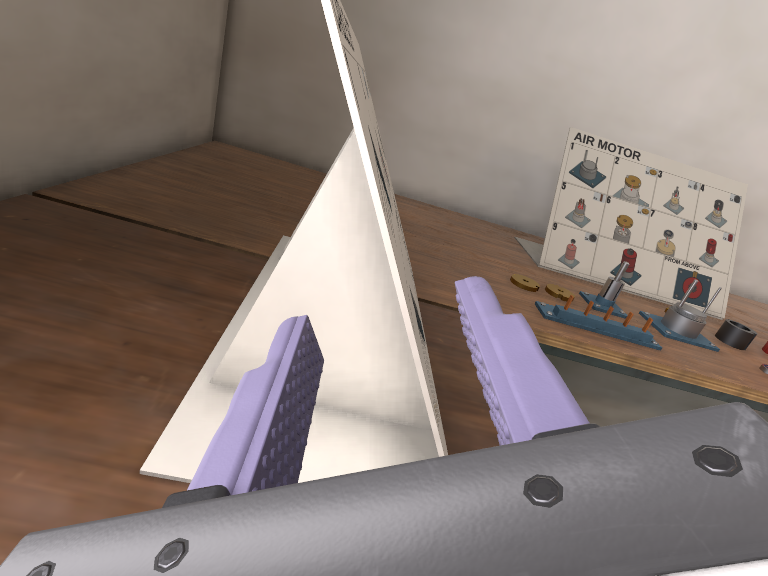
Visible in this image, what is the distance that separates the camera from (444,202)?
1125mm

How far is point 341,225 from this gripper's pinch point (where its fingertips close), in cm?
13.3

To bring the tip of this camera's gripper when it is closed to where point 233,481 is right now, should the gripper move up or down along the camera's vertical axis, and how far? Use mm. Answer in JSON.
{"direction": "down", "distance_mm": 26}

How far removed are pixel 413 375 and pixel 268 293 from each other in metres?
0.120

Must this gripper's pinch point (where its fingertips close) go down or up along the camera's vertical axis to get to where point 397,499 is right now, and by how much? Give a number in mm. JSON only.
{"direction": "down", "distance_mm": 17}

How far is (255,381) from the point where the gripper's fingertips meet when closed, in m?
0.051

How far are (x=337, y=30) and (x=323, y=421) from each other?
0.252 m

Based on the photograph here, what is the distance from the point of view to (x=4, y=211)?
465 mm

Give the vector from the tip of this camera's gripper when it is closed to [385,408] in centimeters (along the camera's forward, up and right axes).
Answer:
(18.2, -8.0, 0.0)

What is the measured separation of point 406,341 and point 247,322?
0.111 meters

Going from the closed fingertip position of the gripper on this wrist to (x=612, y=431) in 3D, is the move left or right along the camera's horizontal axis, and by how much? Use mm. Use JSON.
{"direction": "right", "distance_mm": 30}

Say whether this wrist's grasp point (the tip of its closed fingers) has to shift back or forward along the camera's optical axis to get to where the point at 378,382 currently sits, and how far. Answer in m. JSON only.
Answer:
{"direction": "forward", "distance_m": 0.171}

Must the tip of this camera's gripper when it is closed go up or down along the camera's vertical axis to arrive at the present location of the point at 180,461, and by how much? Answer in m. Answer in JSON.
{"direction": "down", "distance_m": 0.090}

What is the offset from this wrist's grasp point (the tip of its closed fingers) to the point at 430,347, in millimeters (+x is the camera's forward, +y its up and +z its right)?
(314, -52, 49)

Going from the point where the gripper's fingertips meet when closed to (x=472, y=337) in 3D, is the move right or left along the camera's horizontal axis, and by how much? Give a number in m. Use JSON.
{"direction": "right", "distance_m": 0.022}

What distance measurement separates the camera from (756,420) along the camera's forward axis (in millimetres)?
56

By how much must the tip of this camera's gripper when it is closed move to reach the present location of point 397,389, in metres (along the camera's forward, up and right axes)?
(0.174, -0.064, 0.009)

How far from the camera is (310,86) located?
101.8cm

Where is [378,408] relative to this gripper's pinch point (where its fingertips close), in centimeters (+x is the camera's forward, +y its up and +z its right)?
(18.1, -8.0, -0.5)

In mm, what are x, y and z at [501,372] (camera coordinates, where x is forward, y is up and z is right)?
(97, -19, 26)
